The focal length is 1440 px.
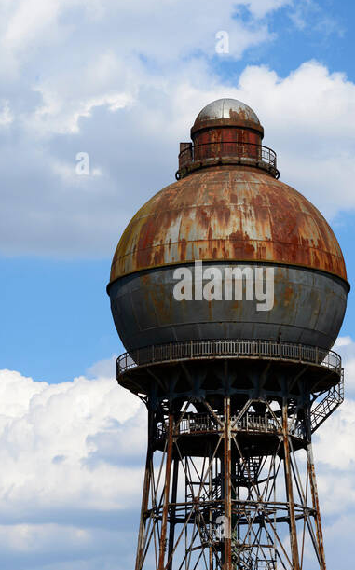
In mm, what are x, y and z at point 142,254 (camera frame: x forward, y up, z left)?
(54004, 1147, 1318)

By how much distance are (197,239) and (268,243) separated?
261cm

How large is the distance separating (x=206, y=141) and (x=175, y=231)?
7167 mm

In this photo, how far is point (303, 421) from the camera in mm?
54774

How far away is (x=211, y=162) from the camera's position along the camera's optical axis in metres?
58.2

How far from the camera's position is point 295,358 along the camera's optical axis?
173 feet

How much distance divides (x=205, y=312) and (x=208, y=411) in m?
3.86

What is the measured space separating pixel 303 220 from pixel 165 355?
7441mm

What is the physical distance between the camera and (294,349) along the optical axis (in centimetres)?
5312

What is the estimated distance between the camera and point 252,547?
53.2 meters

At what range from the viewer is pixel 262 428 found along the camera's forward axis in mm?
53196

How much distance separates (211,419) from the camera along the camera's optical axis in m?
53.7

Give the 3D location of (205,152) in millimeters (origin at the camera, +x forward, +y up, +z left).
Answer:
(59218, 5411, -1149)

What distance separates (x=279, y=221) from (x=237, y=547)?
39.9ft

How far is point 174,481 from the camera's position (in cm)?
5408

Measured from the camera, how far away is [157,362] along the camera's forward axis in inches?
2090

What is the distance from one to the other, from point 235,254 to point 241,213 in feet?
6.00

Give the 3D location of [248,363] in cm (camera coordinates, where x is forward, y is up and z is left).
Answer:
(5285, -287, -260)
